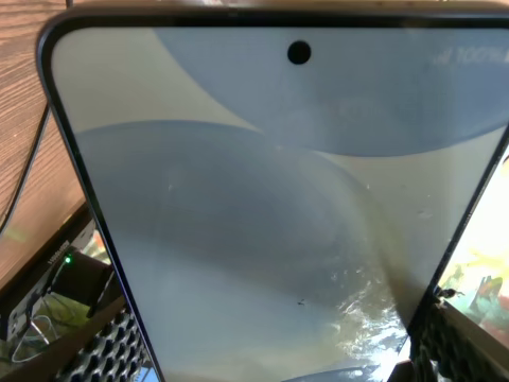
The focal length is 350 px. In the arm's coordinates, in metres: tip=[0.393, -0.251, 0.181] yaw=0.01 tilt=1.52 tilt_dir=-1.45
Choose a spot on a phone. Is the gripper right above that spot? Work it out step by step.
Phone: at (287, 132)
Going straight down, the gripper lands at: (260, 313)
Error right in the image ≈ 0.049 m
Error up in the image ≈ 0.019 m
Image right, in the arm's axes = (cos(yaw), sin(yaw)) = (cos(0.01), sin(0.01)) = (1.000, 0.010)
Image up, in the arm's axes = (-sin(yaw), cos(yaw)) = (-0.010, 1.000)
Move = error right × image right + error up × image up = 0.049 × (1.000, 0.010) + 0.019 × (-0.010, 1.000) = (0.049, 0.019) m
Target = tip + move = (0.393, -0.251) + (0.049, 0.019) = (0.442, -0.232) m
Length of the move = √(0.049² + 0.019²) = 0.053 m
Lined up (within 0.02 m)? 0.053 ≥ 0.02, so no
